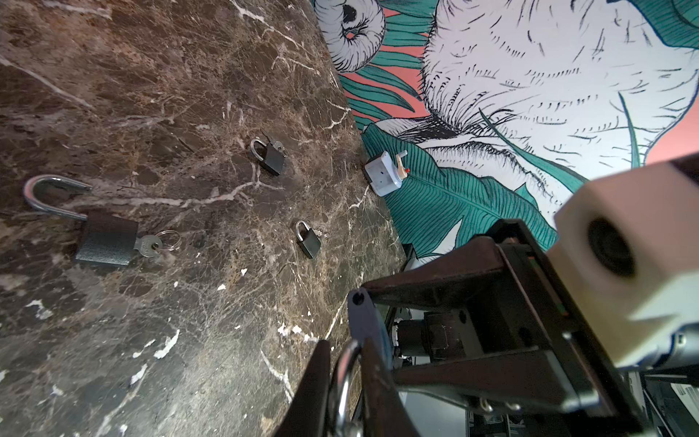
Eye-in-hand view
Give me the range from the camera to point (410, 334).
46.4 cm.
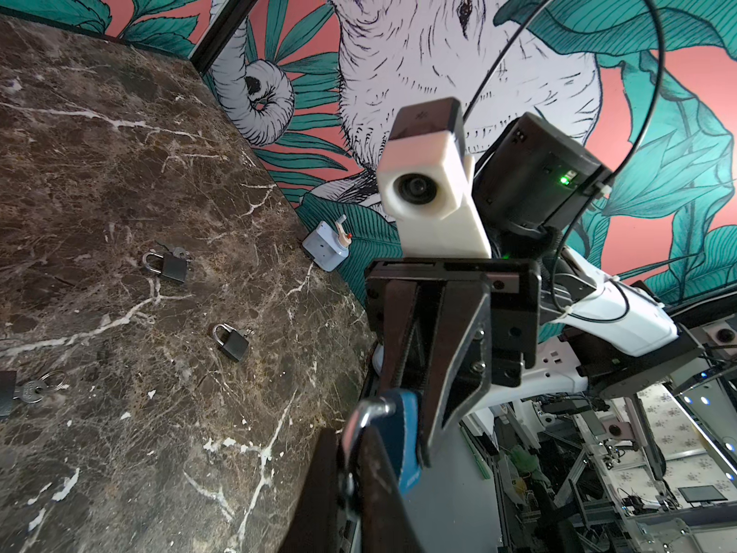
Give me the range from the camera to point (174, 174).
45.5 cm.
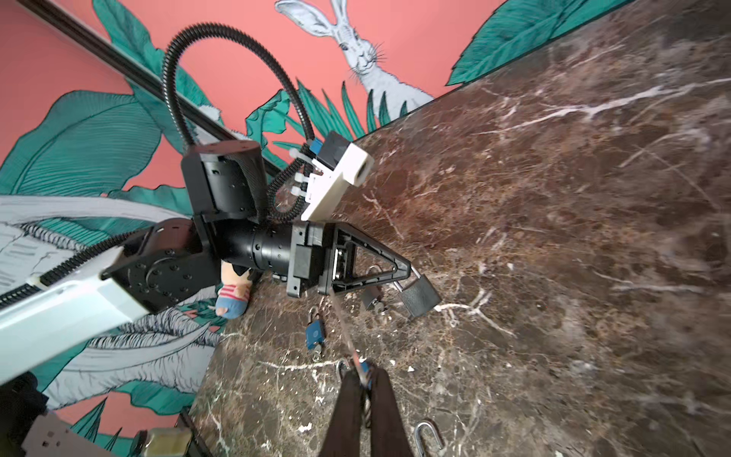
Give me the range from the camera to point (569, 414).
20.9 cm.
